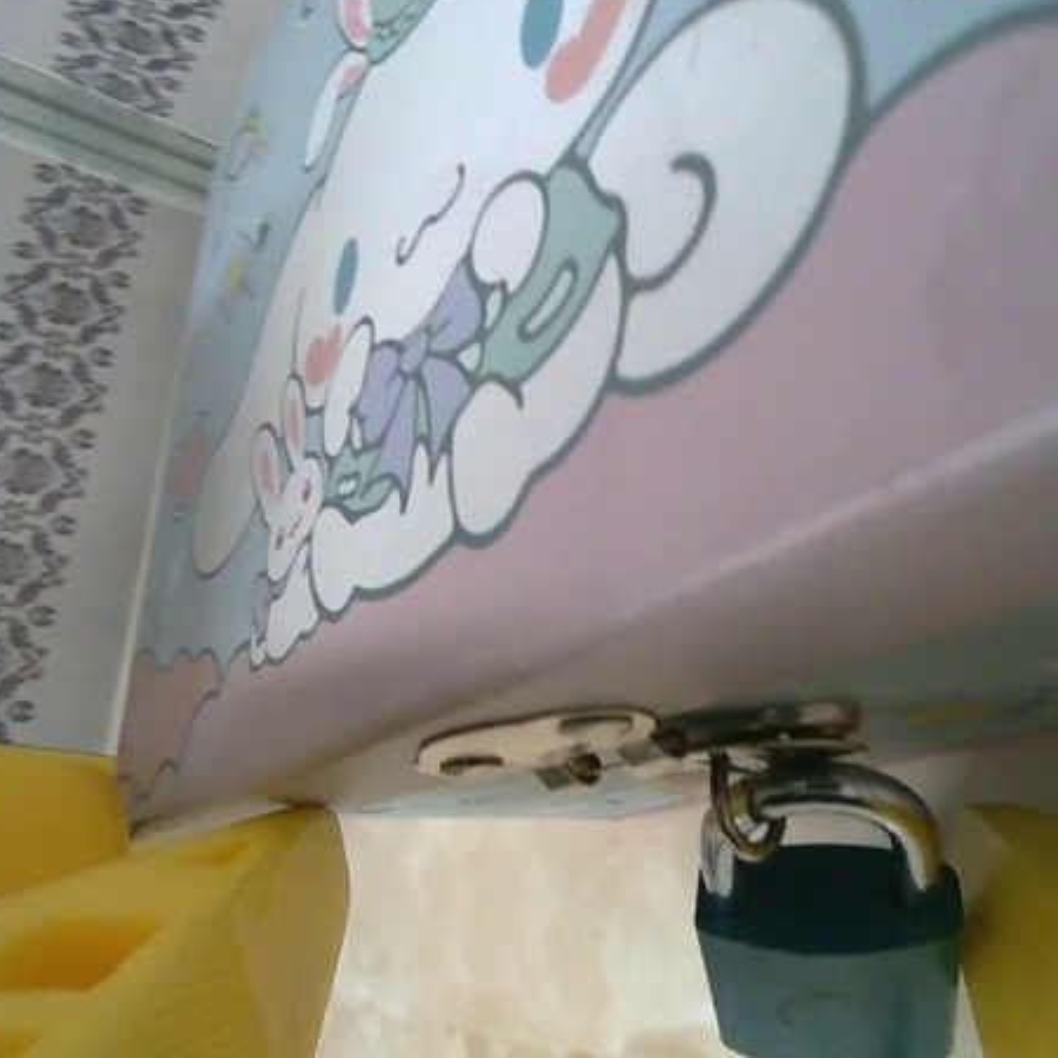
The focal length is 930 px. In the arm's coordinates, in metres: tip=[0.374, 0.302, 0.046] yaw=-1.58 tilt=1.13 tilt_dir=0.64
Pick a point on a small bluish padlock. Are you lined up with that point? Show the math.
Small bluish padlock: pixel (831, 965)
Where the gripper would land, going straight down: (891, 849)
Offset right in the picture ≈ 0.017 m, ignoring height (the point only appears left of the landing spot because of the viewpoint)
Offset up in the picture ≈ -0.010 m
Picture right, in the arm's axes = (cos(yaw), sin(yaw)) = (cos(-1.58), sin(-1.58)) = (-0.009, -1.000)
Picture up, in the arm's axes = (-sin(yaw), cos(yaw)) = (1.000, -0.009)
Move = offset right × picture right + offset up × picture up = 0.017 × (-0.009, -1.000) + (-0.010) × (1.000, -0.009) = (-0.010, -0.017) m
Goal = tip + move = (0.374, 0.302) + (-0.010, -0.017) = (0.364, 0.285) m
Length of the move = √((-0.010)² + (-0.017)²) = 0.01972 m
Lined up (within 0.02 m)? 0.01972 < 0.02, so yes
